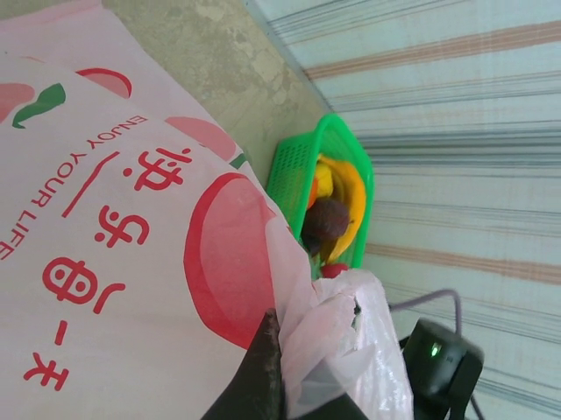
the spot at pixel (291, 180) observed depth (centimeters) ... 51.1
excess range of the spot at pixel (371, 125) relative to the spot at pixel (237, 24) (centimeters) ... 32.4
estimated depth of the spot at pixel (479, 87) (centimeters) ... 59.2
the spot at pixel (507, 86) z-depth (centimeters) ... 57.4
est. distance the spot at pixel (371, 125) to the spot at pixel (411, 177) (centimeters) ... 15.8
